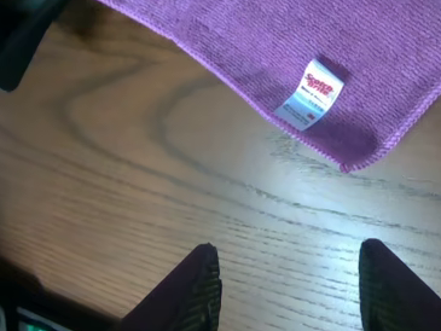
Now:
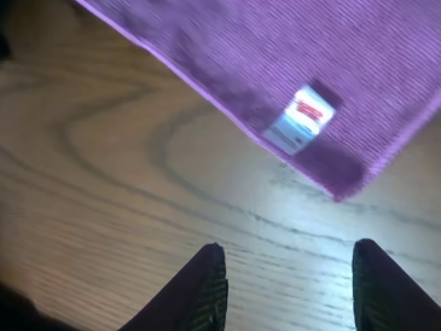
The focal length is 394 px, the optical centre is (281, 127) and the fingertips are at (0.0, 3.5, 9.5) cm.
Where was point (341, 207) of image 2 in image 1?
[346, 180]
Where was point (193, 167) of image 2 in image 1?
[193, 142]
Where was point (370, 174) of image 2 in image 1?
[383, 148]
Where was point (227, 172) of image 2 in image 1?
[228, 145]
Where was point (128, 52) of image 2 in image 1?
[126, 24]
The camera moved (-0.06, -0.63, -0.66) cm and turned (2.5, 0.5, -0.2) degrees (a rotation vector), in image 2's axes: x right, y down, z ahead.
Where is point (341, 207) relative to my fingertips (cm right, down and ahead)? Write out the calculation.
Same point in image 1: (346, 180)
Lens distortion: small
With the camera's turn undone = (346, 180) rotated by (-2.5, -0.5, 0.2) degrees = (343, 198)
Disparity in y = 198 - 207 = -9 px, too small to triangulate
Depth by eye ≈ 21.3 cm
Right of the camera = (x - centre x) × depth / focal length = (341 - 281) × 21.3 / 394 = 3.2 cm
Down from the camera = (y - centre y) × depth / focal length = (207 - 127) × 21.3 / 394 = 4.3 cm
From the fingertips = (right, down, depth) - fingertips = (3.2, 4.3, 21.3) - (0.0, 3.5, 9.5) = (3.2, 0.8, 11.8) cm
Between the fingers? no
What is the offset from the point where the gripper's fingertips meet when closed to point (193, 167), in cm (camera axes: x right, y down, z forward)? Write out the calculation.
Same point in image 1: (193, 142)
Lens distortion: small
With the camera's turn undone = (193, 142) rotated by (-2.5, -0.5, 0.2) degrees = (189, 159)
Disparity in y = 159 - 167 = -8 px, too small to triangulate
Depth by eye ≈ 25.2 cm
Right of the camera = (x - centre x) × depth / focal length = (193 - 281) × 25.2 / 394 = -5.6 cm
Down from the camera = (y - centre y) × depth / focal length = (167 - 127) × 25.2 / 394 = 2.6 cm
From the fingertips = (right, down, depth) - fingertips = (-5.6, 2.6, 25.2) - (0.0, 3.5, 9.5) = (-5.6, -0.9, 15.7) cm
Between the fingers? no
